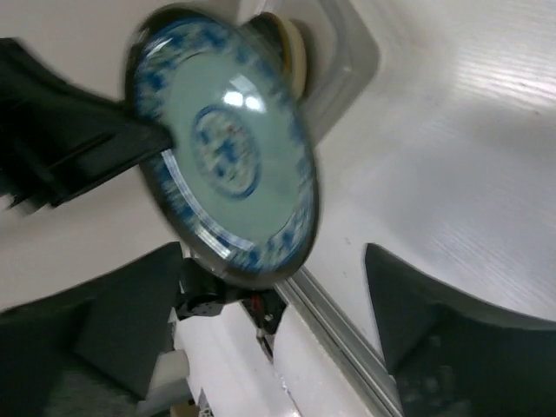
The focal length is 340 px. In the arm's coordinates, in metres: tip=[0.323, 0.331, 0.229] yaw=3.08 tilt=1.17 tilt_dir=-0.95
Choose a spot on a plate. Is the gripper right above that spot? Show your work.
Plate: at (234, 187)
Where the gripper would land: (305, 245)
Gap right in the picture: about -0.051 m
Gap up in the picture: about 0.026 m
Picture right, in the arm's axes = (cos(yaw), sin(yaw)) = (cos(3.08), sin(3.08)) = (-0.998, 0.062)
Picture up, in the arm's axes = (-sin(yaw), cos(yaw)) = (-0.062, -0.998)
Move = gap right * picture right + gap up * picture up = -0.051 * (-0.998, 0.062) + 0.026 * (-0.062, -0.998) = (0.049, -0.029) m
Goal = tip + move = (0.323, 0.331) + (0.049, -0.029) = (0.372, 0.302) m
Distance to move = sqrt(0.049^2 + (-0.029)^2) = 0.057 m
Lined up (within 0.02 m)? 0.057 >= 0.02, so no
